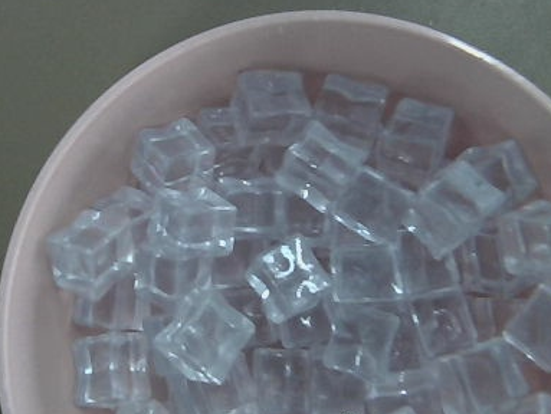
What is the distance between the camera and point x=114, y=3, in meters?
0.319
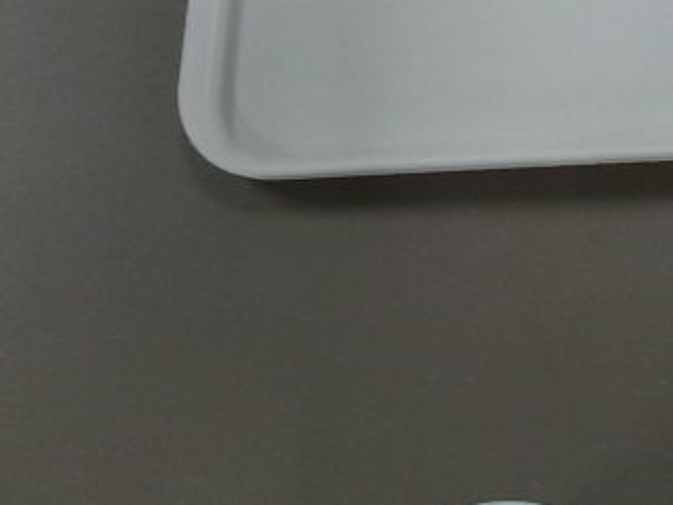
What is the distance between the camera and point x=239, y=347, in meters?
0.316
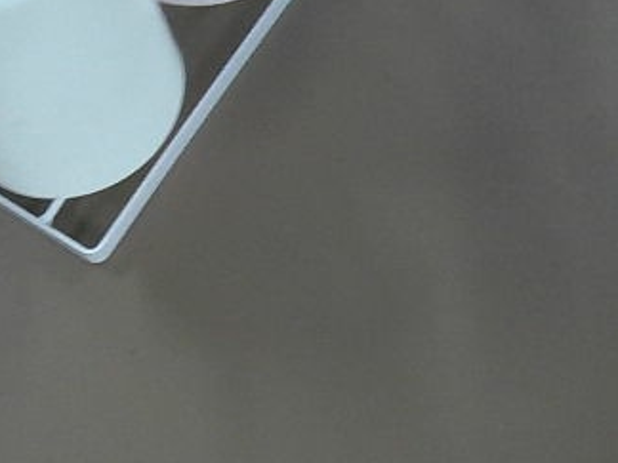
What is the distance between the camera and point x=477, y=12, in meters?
0.399
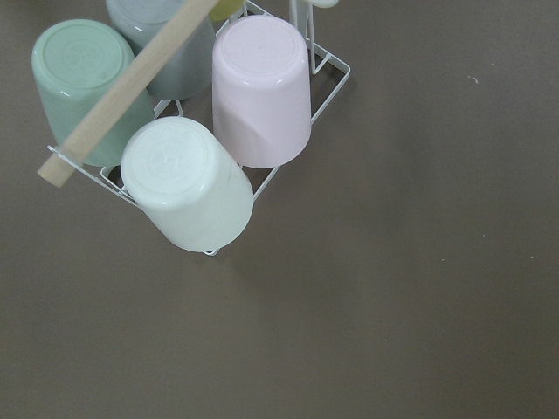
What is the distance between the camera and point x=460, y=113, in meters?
0.401
